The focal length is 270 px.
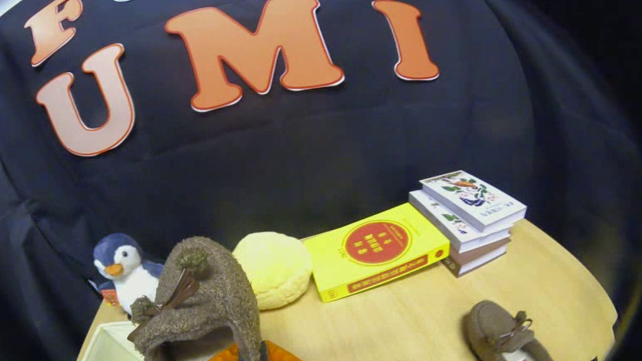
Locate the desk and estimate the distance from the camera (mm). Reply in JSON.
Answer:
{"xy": [403, 336], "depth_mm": 341}

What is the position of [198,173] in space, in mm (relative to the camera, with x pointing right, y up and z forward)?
(-292, 26, 612)

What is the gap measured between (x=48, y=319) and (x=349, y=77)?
3.939 feet

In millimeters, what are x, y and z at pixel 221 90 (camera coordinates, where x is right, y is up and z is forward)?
(-201, 236, 546)

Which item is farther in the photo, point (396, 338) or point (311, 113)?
point (311, 113)

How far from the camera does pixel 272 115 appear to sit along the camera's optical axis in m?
0.602

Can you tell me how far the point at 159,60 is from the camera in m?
0.479

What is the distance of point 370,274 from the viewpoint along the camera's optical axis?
0.434 metres

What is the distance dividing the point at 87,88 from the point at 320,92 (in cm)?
57.2

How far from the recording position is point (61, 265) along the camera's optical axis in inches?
21.17

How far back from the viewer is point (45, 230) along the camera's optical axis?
1.667ft

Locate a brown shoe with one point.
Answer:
[201, 295]

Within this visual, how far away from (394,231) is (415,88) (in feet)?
1.455

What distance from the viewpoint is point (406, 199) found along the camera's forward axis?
76.9cm

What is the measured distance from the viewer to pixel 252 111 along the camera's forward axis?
0.586m

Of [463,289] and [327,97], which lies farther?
[327,97]

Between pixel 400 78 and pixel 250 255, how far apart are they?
607 mm

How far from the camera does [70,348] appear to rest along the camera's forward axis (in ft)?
1.411

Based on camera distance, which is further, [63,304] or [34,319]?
[63,304]
